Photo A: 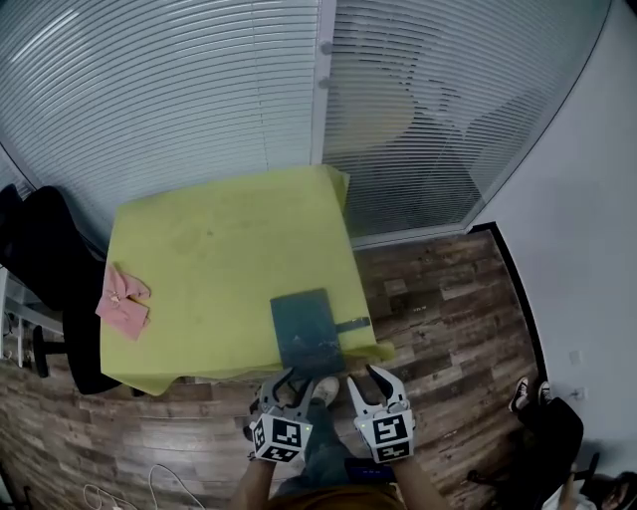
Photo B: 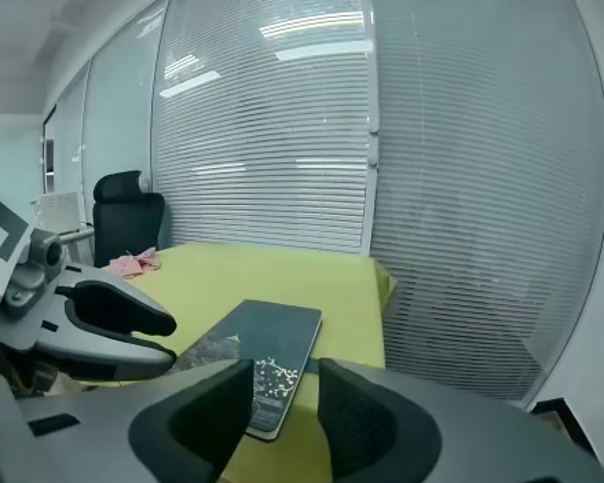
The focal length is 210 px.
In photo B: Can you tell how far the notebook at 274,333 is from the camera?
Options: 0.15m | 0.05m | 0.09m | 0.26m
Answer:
0.26m
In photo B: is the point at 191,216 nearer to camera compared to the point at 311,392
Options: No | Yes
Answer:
No
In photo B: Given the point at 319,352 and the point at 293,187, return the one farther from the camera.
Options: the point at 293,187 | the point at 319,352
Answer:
the point at 293,187
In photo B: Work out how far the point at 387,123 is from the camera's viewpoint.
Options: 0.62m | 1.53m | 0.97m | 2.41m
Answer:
0.62m
